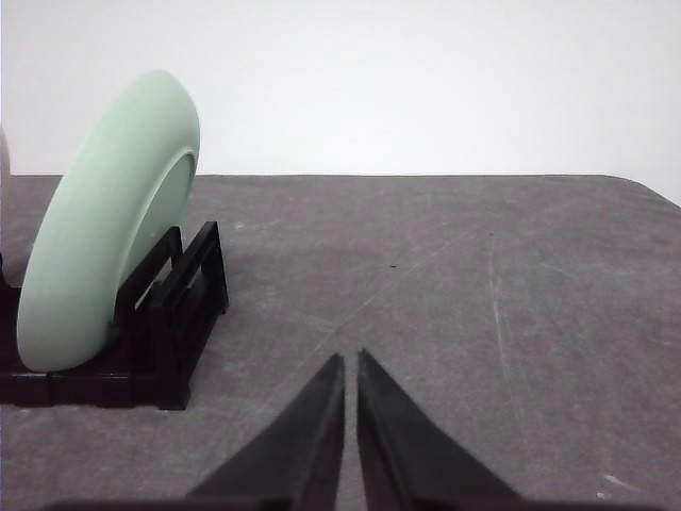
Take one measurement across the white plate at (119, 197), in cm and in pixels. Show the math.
Real span: about 17.2 cm
Edges: (22, 361), (186, 92)
Span in pixels = sqrt((186 - 22)^2 + (361 - 92)^2) = 315 px
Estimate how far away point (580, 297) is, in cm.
41.6
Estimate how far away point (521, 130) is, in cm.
68.8
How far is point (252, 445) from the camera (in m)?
0.080
